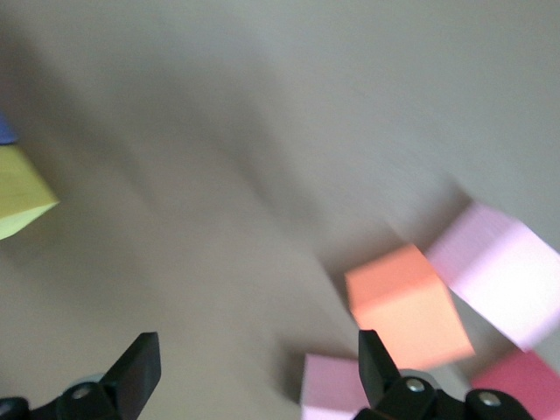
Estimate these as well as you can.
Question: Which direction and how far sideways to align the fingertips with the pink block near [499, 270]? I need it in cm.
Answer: Looks like 14.9 centimeters right.

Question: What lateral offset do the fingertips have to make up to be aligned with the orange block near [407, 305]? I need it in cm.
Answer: Around 9.4 centimeters right.

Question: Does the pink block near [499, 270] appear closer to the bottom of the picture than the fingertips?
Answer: No.

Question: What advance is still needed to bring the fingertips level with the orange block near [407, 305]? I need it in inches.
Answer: The orange block near [407, 305]: 2.3 inches.

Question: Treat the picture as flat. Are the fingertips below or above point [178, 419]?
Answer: In the picture, the fingertips are above point [178, 419].

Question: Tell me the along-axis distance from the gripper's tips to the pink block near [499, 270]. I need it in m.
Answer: The pink block near [499, 270] is 0.050 meters ahead.

